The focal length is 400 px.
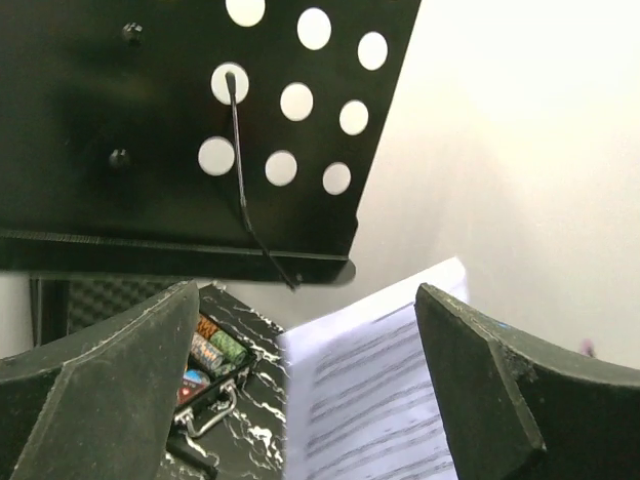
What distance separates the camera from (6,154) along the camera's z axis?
0.192m

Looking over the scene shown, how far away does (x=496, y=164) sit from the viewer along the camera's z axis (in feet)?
2.116

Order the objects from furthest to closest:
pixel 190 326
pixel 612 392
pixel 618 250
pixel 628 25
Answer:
pixel 618 250, pixel 628 25, pixel 190 326, pixel 612 392

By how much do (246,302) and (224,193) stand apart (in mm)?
780

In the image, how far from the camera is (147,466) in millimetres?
103

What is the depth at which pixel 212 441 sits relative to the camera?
0.621 metres

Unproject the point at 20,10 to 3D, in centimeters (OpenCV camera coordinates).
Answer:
(-13.5, -10.3, 17.7)

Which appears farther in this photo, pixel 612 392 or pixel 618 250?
pixel 618 250

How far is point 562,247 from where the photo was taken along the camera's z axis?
0.624 m

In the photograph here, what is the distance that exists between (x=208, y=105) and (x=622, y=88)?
57.7 centimetres

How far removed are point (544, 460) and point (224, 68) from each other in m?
0.225

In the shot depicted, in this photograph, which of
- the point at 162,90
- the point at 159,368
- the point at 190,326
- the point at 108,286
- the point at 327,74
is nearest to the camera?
the point at 159,368

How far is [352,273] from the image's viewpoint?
0.306m

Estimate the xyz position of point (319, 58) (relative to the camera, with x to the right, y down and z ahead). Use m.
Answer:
(0.000, -0.111, 0.245)

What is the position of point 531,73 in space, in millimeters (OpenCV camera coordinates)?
(310, -244, 591)

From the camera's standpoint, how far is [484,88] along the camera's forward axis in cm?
62.8

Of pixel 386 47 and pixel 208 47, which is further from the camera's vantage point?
pixel 386 47

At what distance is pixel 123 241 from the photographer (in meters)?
0.233

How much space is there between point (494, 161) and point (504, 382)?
2.067 feet

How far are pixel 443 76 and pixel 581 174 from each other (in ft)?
0.842

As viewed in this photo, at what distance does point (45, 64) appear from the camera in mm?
188

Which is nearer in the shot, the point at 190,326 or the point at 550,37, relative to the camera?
the point at 190,326

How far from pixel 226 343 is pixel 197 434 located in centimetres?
18.1
